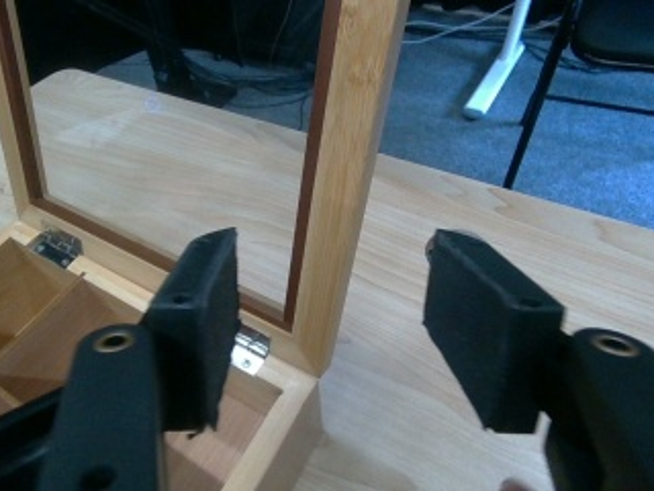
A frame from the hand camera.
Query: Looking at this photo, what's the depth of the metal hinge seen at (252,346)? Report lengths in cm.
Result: 21.1 cm
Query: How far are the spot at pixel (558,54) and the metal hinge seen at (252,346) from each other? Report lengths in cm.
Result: 102.5 cm
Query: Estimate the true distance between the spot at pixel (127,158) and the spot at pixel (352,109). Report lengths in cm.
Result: 14.9 cm
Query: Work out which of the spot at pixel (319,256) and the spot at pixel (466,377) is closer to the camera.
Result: The spot at pixel (466,377)
